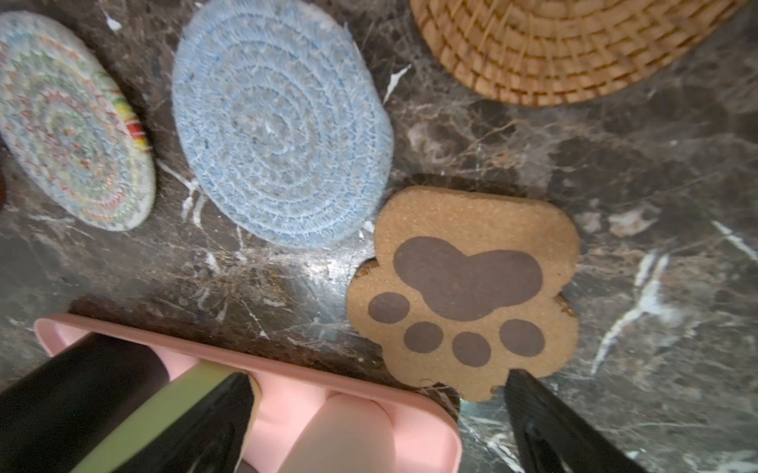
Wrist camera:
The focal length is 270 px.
> What sideways direction in this view does the paw-shaped coaster near (456, 301) need to be moved for it to be in line with the gripper?
Left.
> Would getting the tan rattan coaster near (530, 51) to the paw-shaped coaster near (456, 301) involve moving it closer to the camera or farther from the camera?
Farther.
> Which way, left or right, should the blue-grey coaster near (285, 129) be dragged across the image to reach the paw-shaped coaster near (456, 301)?
Right.
